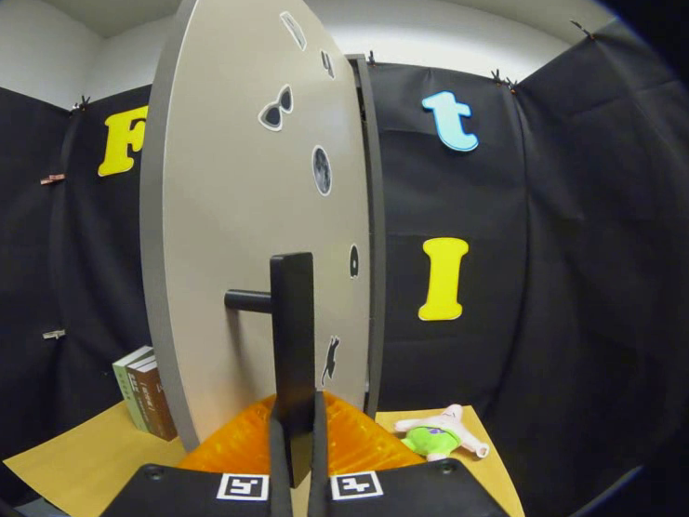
the spot at [113, 303] depth ... 32 in
the spot at [44, 319] depth ... 27 in
the spot at [417, 311] observed depth ... 39 in
spatial distance the spot at [113, 303] to the spot at [417, 311] ... 41 in
the spot at [98, 76] depth from viewpoint ... 30 in
